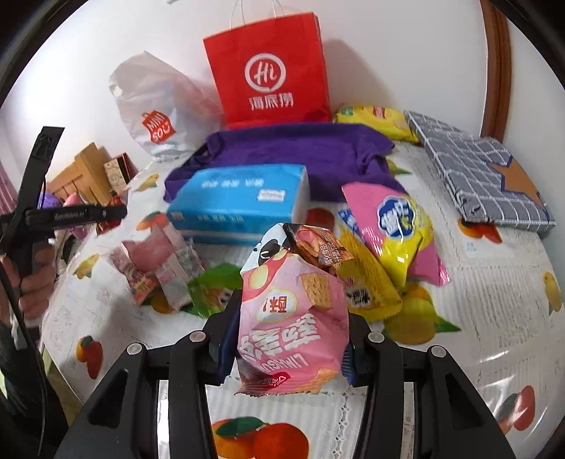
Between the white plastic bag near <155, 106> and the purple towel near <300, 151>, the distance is 35 centimetres.
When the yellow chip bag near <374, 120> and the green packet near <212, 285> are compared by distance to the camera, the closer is the green packet.
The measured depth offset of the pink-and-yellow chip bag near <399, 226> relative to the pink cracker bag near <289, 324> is 9 centimetres.
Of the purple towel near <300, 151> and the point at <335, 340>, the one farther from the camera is the purple towel near <300, 151>.
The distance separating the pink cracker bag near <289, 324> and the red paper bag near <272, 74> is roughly 44 centimetres.
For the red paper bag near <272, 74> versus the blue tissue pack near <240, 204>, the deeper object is the red paper bag.
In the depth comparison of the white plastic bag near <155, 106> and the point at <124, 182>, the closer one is the white plastic bag near <155, 106>.
